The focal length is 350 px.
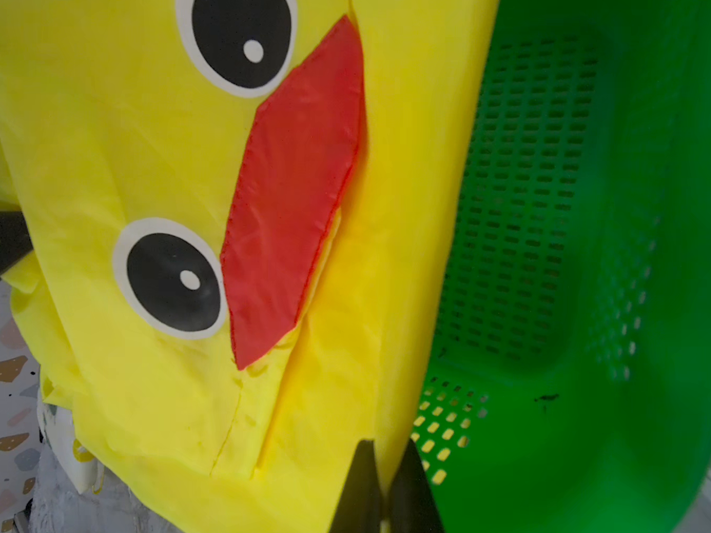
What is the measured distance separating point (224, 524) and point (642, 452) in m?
0.175

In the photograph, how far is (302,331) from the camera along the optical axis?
133 mm

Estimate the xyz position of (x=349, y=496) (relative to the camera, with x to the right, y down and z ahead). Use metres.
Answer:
(-0.001, 0.043, 0.073)

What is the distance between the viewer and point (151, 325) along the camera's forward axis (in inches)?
6.65

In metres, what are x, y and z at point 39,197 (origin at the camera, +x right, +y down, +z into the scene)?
(-0.140, -0.029, 0.172)

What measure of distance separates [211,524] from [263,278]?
12.5 centimetres

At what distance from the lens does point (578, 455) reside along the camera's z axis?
0.406ft

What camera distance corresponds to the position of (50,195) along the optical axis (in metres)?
0.171

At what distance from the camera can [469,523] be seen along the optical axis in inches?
4.70

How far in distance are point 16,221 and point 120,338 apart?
7.6cm

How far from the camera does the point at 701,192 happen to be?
0.280 ft

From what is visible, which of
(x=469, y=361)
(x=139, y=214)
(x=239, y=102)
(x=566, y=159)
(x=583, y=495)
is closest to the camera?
(x=583, y=495)

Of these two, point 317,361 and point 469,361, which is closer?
point 317,361

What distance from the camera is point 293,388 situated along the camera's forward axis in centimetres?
13.9

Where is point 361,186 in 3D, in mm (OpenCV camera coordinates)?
(3, -24, 114)

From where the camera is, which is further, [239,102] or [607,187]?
[607,187]

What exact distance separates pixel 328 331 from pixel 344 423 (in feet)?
0.100

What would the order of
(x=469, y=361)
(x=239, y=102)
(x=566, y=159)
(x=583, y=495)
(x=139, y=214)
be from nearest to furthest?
(x=583, y=495)
(x=239, y=102)
(x=139, y=214)
(x=566, y=159)
(x=469, y=361)

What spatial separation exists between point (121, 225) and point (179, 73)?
66 mm

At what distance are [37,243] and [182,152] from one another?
9.3 cm

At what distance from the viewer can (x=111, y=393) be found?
0.184m

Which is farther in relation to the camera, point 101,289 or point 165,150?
point 101,289

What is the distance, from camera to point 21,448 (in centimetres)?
68.1
